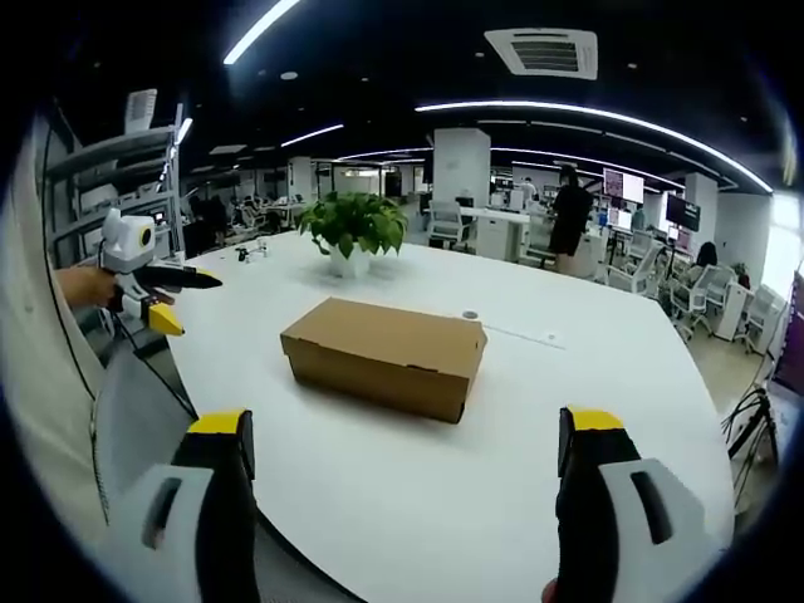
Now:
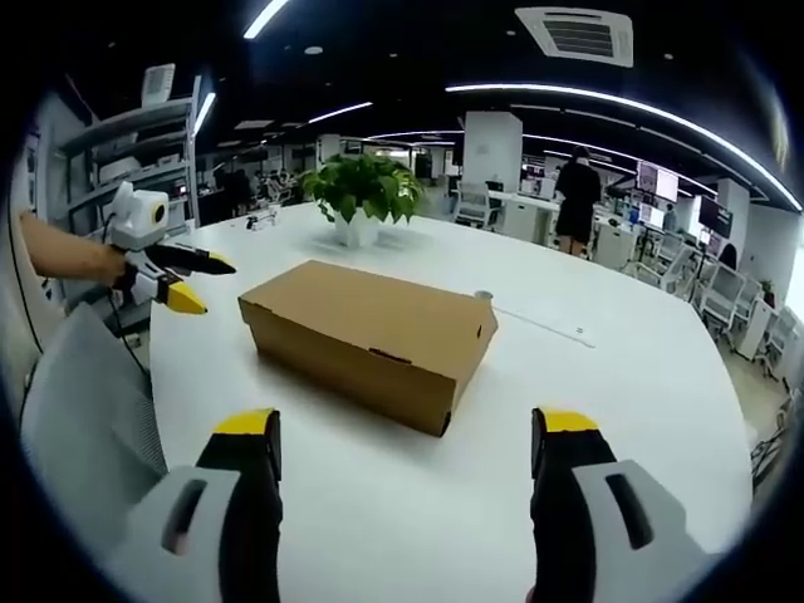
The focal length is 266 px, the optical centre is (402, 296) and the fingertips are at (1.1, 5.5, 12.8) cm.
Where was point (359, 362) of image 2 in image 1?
[392, 375]
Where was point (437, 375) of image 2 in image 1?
[456, 377]
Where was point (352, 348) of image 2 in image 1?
[390, 366]
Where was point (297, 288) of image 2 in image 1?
[327, 323]
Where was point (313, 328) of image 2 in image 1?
[356, 354]
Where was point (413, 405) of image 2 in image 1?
[435, 402]
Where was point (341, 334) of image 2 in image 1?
[379, 356]
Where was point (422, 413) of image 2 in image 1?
[442, 407]
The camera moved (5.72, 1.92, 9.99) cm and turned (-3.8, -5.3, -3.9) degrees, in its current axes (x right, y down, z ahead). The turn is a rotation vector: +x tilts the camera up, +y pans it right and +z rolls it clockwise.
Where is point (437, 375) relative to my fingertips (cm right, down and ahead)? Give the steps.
In image 1: (456, 377)
Lens distortion: small
Corrected for the turn = (456, 377) rotated by (3.8, 5.3, 3.9) degrees = (476, 364)
Parallax in x = 476 - 437 = 39 px
Pixels from centre = 476 - 402 = 74 px
Depth = (focal length * move right - pixels from centre * move ahead) / parallax = (266 * 5.72 - 74 * 9.99) / 39 = (1521.52 - 739.26) / 39 = 782.26 / 39 = 20.1 cm
Right of the camera ≈ 2.7 cm
Down from the camera ≈ 6.2 cm
From the fingertips = (right, down, depth) - fingertips = (2.7, 6.2, 20.1) - (1.1, 5.5, 12.8) = (1.6, 0.7, 7.3) cm
Between the fingers? no
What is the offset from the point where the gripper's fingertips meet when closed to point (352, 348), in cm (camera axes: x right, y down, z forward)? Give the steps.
In image 1: (390, 366)
Lens distortion: small
Corrected for the turn = (390, 366) rotated by (3.8, 5.3, 3.9) degrees = (411, 347)
Parallax in x = 411 - 352 = 59 px
Pixels from centre = 411 - 402 = 9 px
Depth = (focal length * move right - pixels from centre * move ahead) / parallax = (266 * 5.72 - 9 * 9.99) / 59 = (1521.52 - 89.91) / 59 = 1431.61 / 59 = 24.3 cm
Right of the camera ≈ -4.7 cm
Down from the camera ≈ 4.9 cm
From the fingertips = (right, down, depth) - fingertips = (-4.7, 4.9, 24.3) - (1.1, 5.5, 12.8) = (-5.8, -0.6, 11.5) cm
Between the fingers? no
